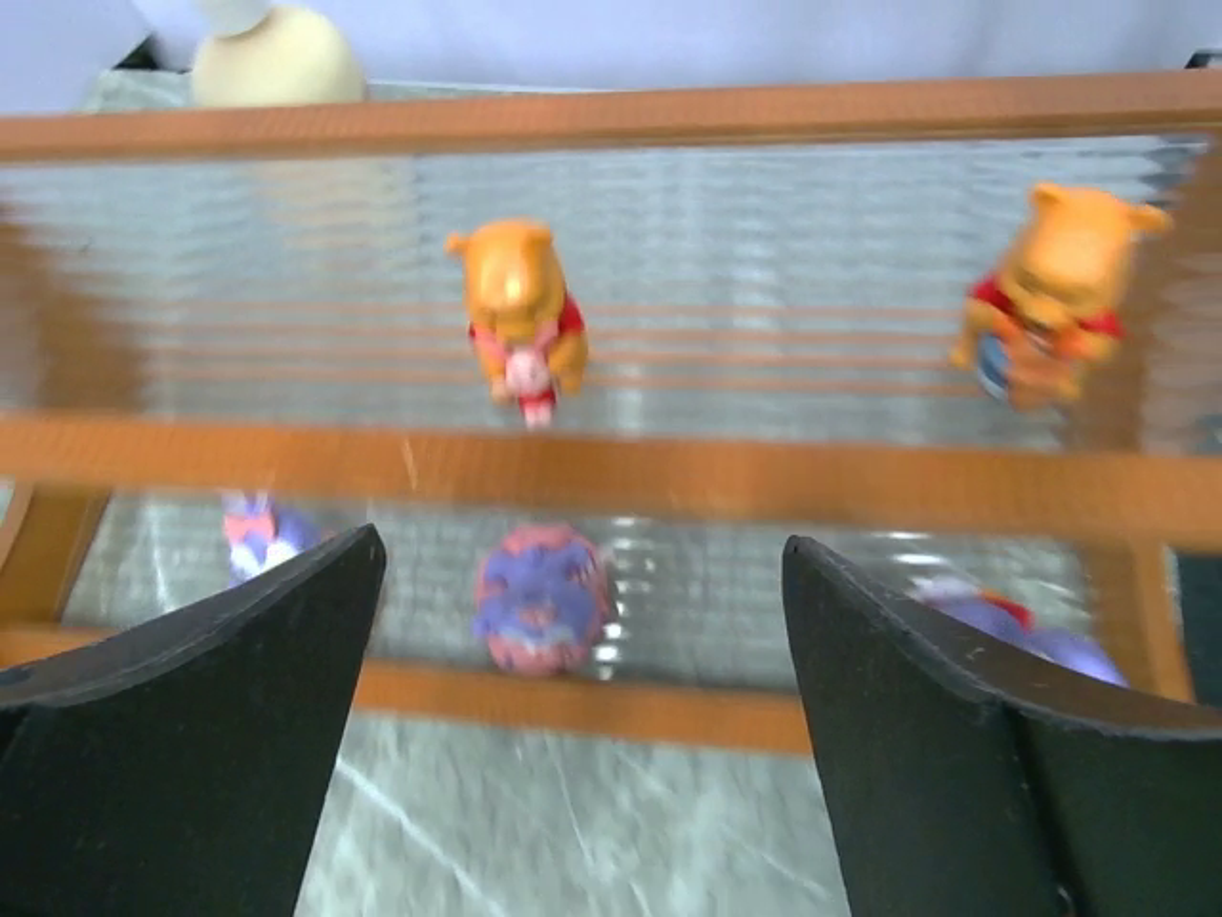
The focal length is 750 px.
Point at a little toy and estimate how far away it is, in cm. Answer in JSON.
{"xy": [541, 587], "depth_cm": 28.7}
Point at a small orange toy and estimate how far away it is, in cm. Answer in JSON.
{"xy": [524, 314], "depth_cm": 17.1}
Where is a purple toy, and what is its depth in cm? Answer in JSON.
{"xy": [264, 533], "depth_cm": 30.5}
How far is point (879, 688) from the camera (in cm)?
9.6
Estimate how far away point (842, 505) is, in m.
0.173
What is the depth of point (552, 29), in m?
0.490
